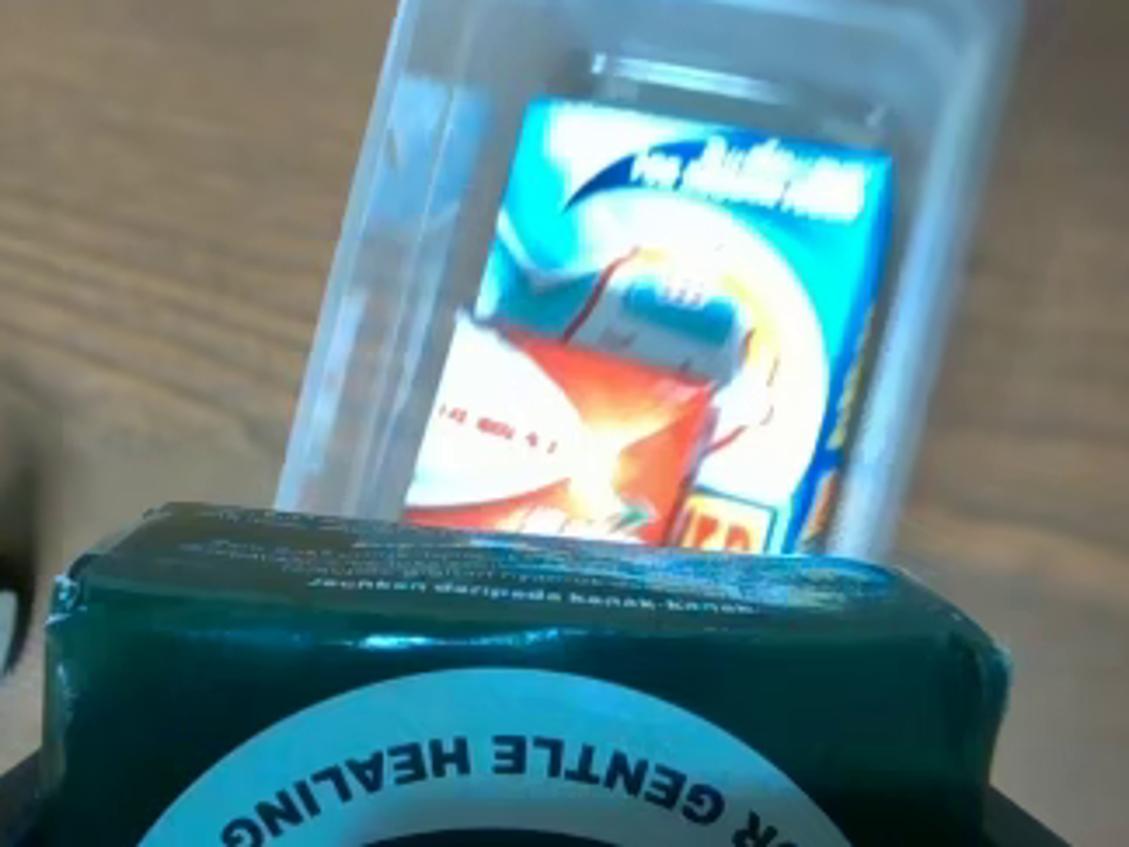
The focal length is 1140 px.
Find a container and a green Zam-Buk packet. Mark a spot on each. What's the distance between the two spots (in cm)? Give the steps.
Container: at (775, 19), depth ≈ 26.4 cm
Green Zam-Buk packet: at (513, 789), depth ≈ 7.0 cm
Difference in the image plane ≈ 13.2 cm
Depth difference = 26.4 − 7.0 = 19.4 cm
Total distance = √(difference in the image plane² + depth difference²) = √(13.2² + 19.4²) = 23.5 cm
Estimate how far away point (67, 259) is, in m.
0.397
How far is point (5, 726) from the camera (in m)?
0.402
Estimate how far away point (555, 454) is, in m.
0.286
